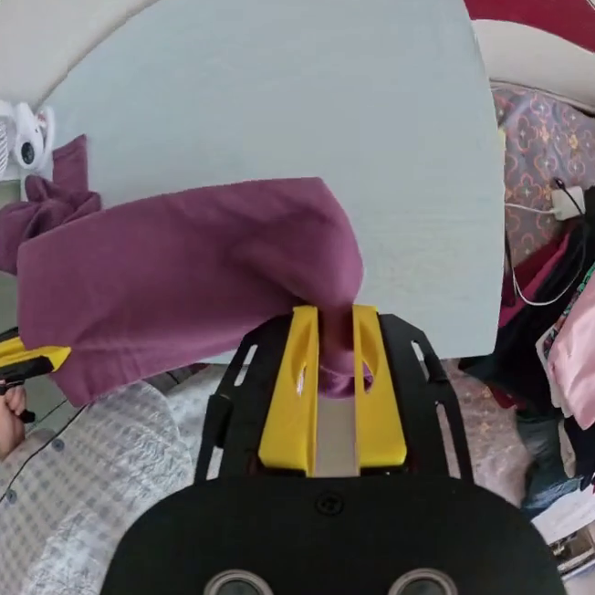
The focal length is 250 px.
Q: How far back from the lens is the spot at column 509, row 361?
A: 0.366 metres
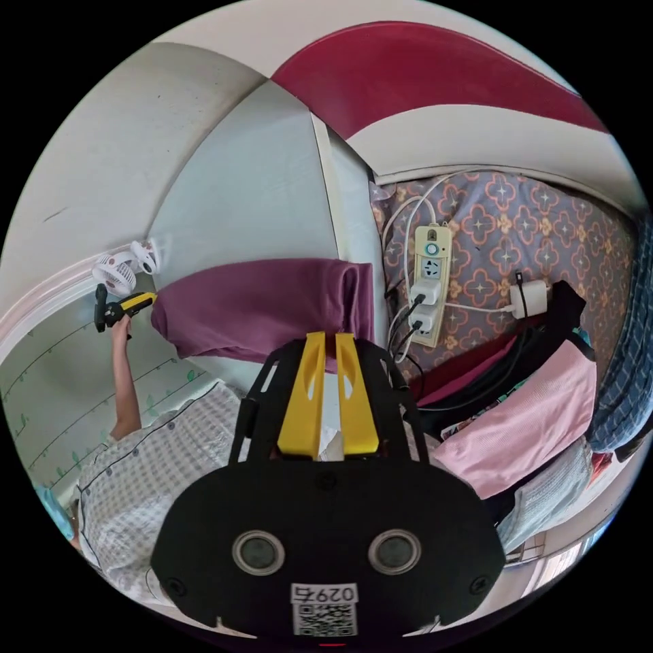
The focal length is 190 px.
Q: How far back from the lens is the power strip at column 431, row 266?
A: 0.295 metres
